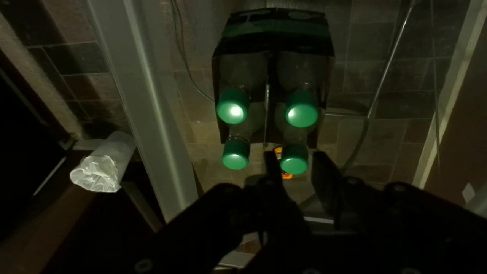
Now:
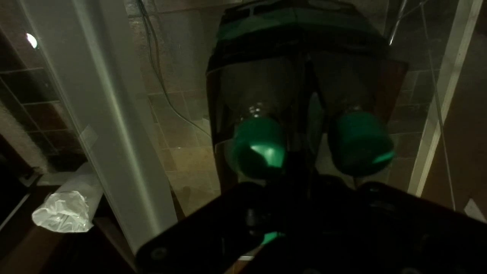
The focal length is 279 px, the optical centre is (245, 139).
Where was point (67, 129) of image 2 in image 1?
[101, 100]
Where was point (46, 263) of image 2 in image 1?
[81, 216]
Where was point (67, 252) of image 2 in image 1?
[98, 209]
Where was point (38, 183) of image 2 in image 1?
[73, 147]
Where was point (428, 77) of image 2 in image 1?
[440, 64]
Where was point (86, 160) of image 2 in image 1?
[116, 129]
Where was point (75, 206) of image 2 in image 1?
[106, 169]
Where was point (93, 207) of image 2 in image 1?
[121, 171]
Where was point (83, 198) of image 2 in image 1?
[113, 162]
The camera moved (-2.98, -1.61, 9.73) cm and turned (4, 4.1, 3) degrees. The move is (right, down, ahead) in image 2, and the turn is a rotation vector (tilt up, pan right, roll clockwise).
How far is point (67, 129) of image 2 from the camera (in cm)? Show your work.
Match in image 1: (101, 100)
Lens distortion: small
With the camera's turn undone = (101, 100) rotated by (-4, -4.1, -3) degrees = (74, 127)
Parallax in x = 74 - 67 = 7 px, too small to triangulate
Depth ≈ 137.4 cm
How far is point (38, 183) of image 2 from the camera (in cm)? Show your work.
Match in image 1: (73, 147)
Lens distortion: small
With the camera's turn undone = (73, 147) rotated by (-4, -4.1, -3) degrees = (44, 177)
Parallax in x = 44 - 38 = 6 px, too small to triangulate
Depth ≈ 153.7 cm
